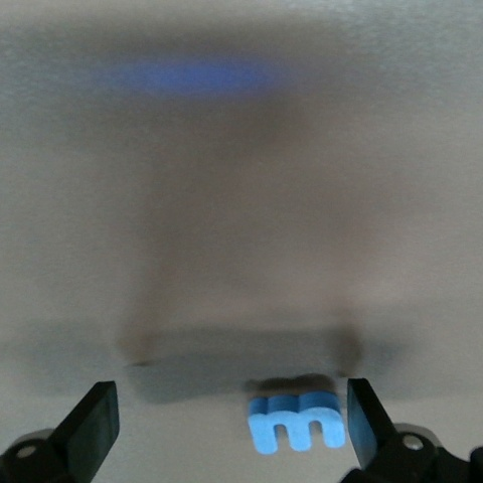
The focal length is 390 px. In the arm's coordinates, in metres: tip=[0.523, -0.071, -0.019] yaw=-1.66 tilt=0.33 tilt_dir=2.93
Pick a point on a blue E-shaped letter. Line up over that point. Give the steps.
Blue E-shaped letter: pixel (297, 424)
Going straight down, the gripper lands at: (234, 384)
Gap right in the image ≈ 0.025 m
Gap up in the image ≈ 0.000 m
Image right, in the arm's axes = (cos(yaw), sin(yaw)) = (cos(-1.66), sin(-1.66)) = (-0.089, -0.996)
Image up, in the arm's axes = (-sin(yaw), cos(yaw)) = (0.996, -0.089)
Move = gap right × image right + gap up × image up = 0.025 × (-0.089, -0.996) + 0.000 × (0.996, -0.089) = (-0.002, -0.025) m
Target = tip + move = (0.523, -0.071) + (-0.002, -0.025) = (0.521, -0.096) m
Distance to move = √((-0.002)² + (-0.025)²) = 0.025 m
Lined up to begin with (within 0.02 m)? 0.025 ≥ 0.02, so no
